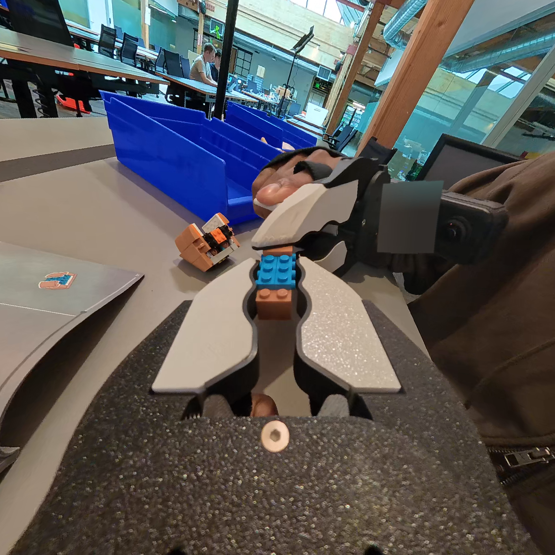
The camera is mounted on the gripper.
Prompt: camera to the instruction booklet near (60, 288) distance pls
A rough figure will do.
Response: Approximately 178 mm

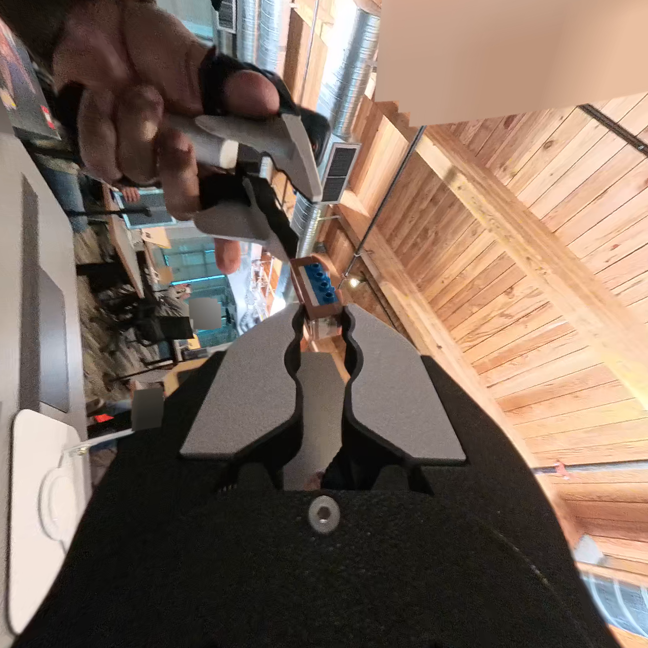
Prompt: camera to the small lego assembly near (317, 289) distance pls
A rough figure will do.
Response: Approximately 138 mm

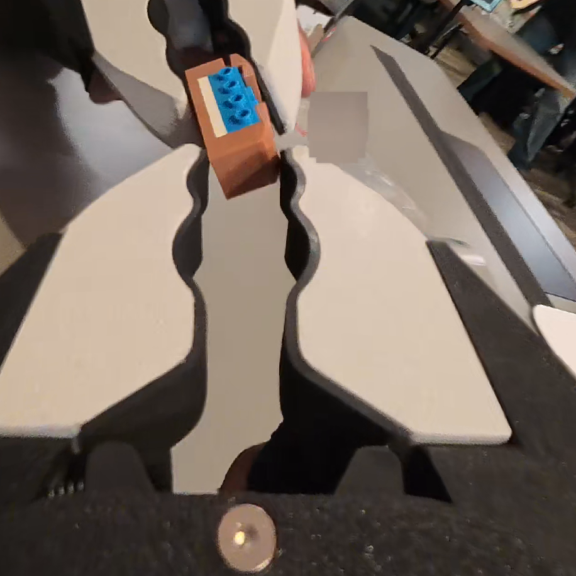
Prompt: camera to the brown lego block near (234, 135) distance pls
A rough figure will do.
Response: Approximately 129 mm

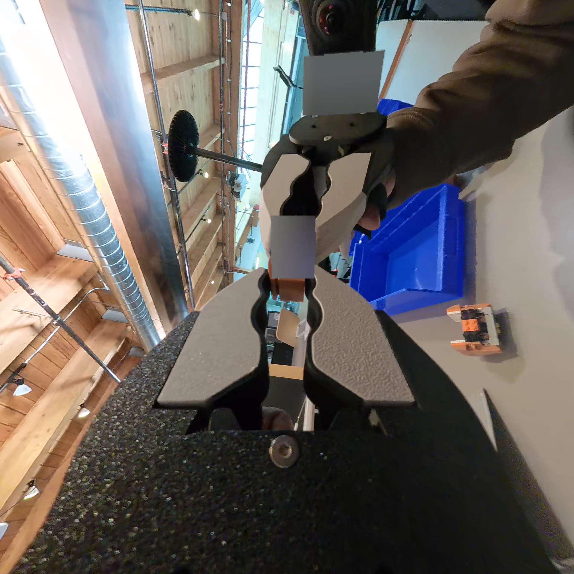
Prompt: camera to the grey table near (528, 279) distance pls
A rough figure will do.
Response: Approximately 298 mm

